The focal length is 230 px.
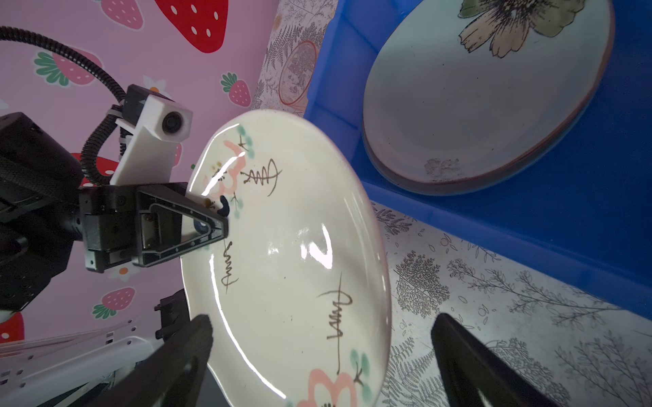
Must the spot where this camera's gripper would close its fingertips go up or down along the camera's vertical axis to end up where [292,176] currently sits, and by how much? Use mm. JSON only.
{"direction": "up", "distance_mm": 63}

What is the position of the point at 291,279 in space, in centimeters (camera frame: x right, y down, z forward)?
(-2.1, 5.2, 15.6)

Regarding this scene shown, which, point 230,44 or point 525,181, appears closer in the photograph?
point 525,181

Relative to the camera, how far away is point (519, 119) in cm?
17.8

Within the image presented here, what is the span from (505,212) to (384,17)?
10.19 inches

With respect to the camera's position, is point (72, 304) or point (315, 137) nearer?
point (315, 137)

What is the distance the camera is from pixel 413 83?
25.5 cm

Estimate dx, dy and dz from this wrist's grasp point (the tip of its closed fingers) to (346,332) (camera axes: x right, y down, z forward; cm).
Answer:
(1.4, 1.8, 2.9)

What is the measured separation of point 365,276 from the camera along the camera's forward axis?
0.109 metres

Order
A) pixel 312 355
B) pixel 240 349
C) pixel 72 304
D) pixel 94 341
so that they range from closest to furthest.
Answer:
pixel 312 355 → pixel 240 349 → pixel 94 341 → pixel 72 304

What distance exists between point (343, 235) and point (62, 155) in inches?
10.68

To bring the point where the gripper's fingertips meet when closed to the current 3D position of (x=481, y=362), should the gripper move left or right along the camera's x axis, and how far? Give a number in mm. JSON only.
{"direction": "right", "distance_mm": 48}

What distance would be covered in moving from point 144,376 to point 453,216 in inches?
6.29

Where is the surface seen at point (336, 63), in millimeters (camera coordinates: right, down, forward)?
(17, -151, 273)

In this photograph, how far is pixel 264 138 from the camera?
15.5 centimetres

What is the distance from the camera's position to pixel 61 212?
0.218 meters

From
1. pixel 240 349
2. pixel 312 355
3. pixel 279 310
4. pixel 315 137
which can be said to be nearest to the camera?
pixel 315 137

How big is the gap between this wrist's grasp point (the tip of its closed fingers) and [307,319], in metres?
0.056

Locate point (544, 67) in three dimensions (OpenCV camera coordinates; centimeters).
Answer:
(16.8, -9.3, 17.3)

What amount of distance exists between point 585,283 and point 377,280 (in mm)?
95

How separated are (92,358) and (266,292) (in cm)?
35.0

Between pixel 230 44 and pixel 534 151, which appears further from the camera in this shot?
pixel 230 44

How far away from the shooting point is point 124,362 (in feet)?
1.117

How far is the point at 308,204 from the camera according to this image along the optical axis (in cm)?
14.1

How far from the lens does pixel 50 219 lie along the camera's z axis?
221 mm

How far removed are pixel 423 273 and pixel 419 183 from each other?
0.093 metres

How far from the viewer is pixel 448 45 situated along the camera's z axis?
23.2 cm
